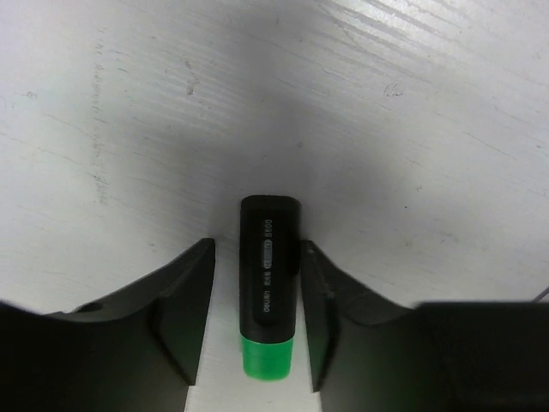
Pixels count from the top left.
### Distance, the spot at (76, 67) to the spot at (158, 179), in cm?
4.8 centimetres.

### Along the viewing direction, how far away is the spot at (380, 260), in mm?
152 millimetres.

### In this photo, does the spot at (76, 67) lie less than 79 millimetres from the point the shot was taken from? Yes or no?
No.

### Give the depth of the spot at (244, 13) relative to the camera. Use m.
0.103 metres.

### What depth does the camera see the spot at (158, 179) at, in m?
0.136 metres.

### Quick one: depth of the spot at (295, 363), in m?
0.197 metres.

